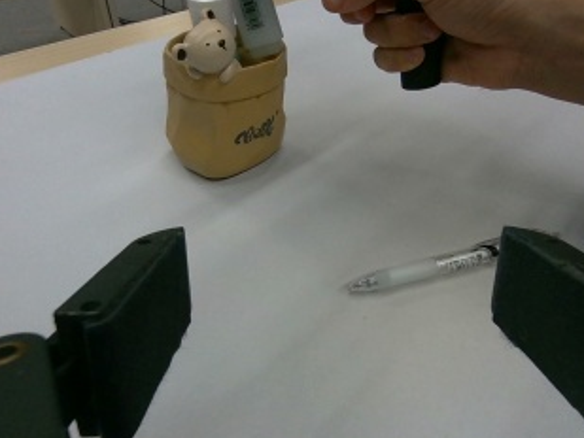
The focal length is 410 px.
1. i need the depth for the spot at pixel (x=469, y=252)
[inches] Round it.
10
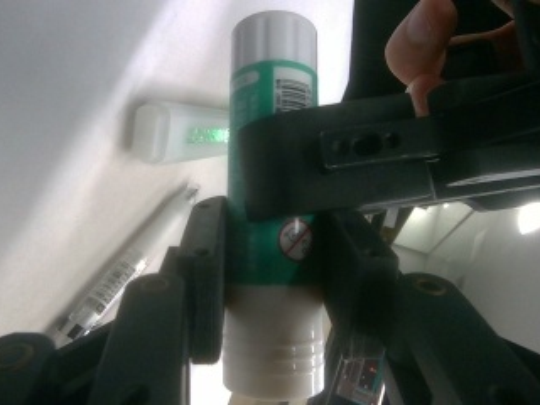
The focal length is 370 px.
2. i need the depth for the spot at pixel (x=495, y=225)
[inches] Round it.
114
